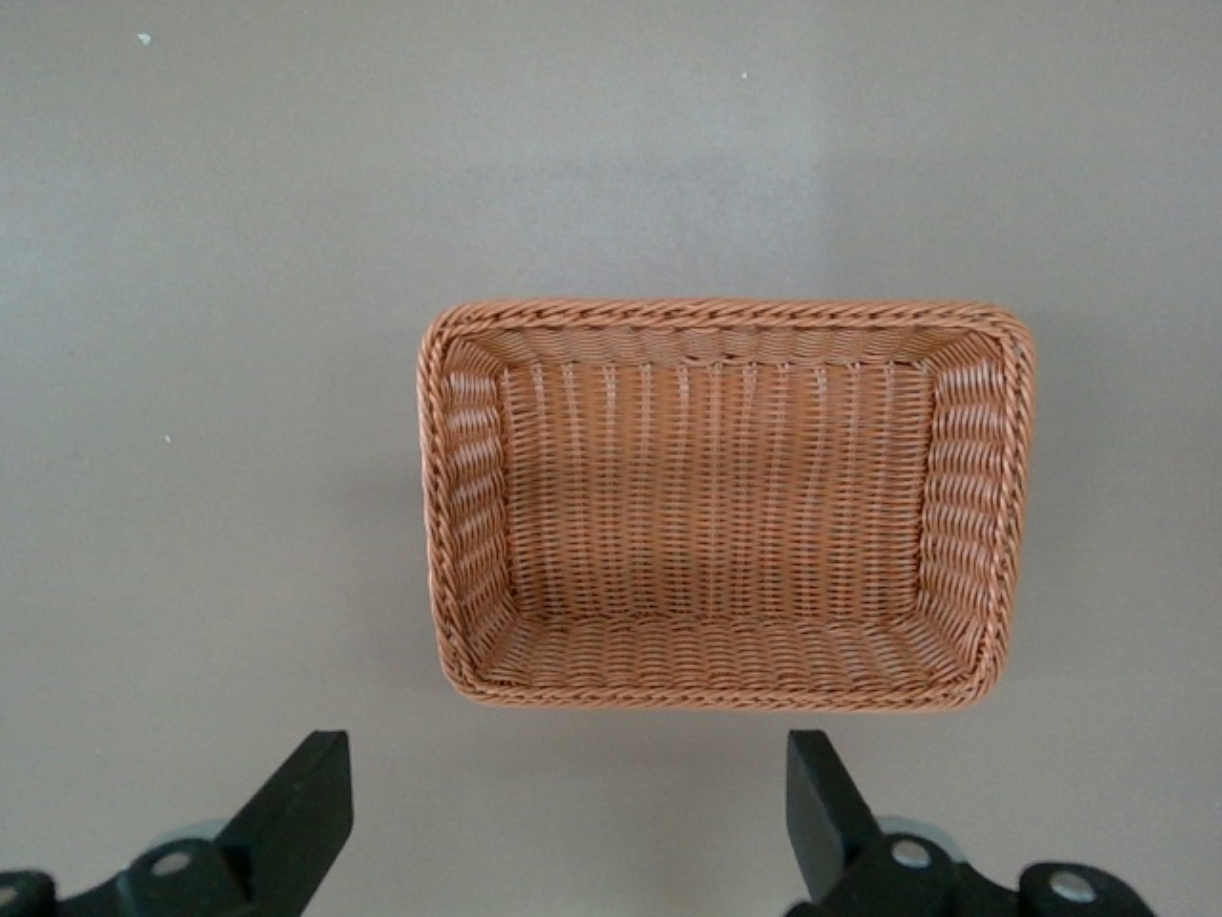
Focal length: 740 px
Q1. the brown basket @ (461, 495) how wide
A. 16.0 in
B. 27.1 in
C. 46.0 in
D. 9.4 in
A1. D

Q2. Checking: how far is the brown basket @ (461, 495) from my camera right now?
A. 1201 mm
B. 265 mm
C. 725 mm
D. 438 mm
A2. D

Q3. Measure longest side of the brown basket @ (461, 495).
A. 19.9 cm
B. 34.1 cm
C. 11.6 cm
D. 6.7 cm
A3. B

